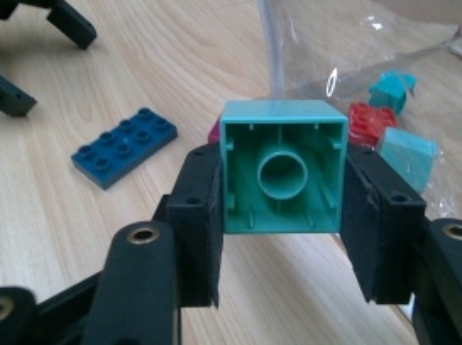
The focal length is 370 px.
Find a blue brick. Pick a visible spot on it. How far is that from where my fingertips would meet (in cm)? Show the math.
Where the fingertips would meet: pixel (278, 167), depth ≈ 11.2 cm
Blue brick: pixel (107, 158), depth ≈ 23.1 cm
Forward = object depth - fingertip depth = 23.1 - 11.2 = 11.9 cm
Right of the fingertips ≈ -9.8 cm
Down from the fingertips ≈ 0.1 cm
Total distance = √(forward² + right² + down²) = √(11.9² + (-9.8)² + 0.1²) = 15.4 cm
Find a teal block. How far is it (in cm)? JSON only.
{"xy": [408, 151], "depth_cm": 21.8}
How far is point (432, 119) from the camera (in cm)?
29.2
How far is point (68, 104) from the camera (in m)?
0.279
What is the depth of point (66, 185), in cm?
22.7
